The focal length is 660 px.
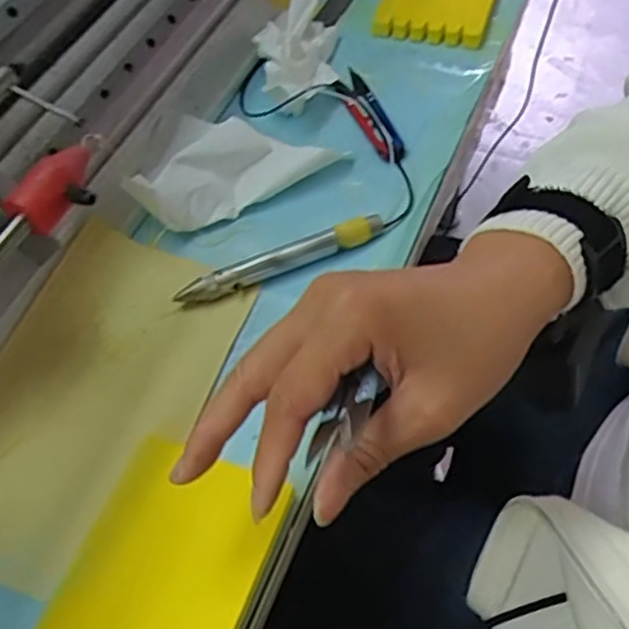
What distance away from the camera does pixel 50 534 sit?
12.27 inches

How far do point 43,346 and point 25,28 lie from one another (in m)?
0.214

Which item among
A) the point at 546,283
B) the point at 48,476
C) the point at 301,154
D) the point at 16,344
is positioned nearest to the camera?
the point at 546,283

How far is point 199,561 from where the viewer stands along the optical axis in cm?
29.2

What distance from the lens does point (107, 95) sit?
402 millimetres

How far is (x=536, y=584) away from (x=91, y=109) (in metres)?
0.390

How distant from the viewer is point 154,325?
379 millimetres

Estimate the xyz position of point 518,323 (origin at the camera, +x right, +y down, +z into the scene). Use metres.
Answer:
(0.080, 0.004, 0.257)

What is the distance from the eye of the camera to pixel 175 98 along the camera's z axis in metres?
0.452

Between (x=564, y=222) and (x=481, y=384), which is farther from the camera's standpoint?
(x=564, y=222)

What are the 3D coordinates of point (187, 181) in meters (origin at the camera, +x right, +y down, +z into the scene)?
(-0.080, -0.083, 0.412)

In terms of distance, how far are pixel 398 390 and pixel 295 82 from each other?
293 mm

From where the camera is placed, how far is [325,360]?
22.8 centimetres

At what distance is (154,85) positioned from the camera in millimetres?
435

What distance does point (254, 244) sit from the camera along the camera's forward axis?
40.8 cm

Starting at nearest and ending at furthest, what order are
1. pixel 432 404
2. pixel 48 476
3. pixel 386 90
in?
1. pixel 432 404
2. pixel 48 476
3. pixel 386 90

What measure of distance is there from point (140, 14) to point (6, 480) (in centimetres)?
31.7

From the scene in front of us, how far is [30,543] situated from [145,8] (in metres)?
0.352

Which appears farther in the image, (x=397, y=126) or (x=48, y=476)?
(x=397, y=126)

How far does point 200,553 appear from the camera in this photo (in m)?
0.293

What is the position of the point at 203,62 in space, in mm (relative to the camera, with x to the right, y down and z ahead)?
(-79, -180, 471)

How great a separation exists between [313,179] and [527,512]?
0.809 feet

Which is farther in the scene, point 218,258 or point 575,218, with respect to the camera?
point 218,258
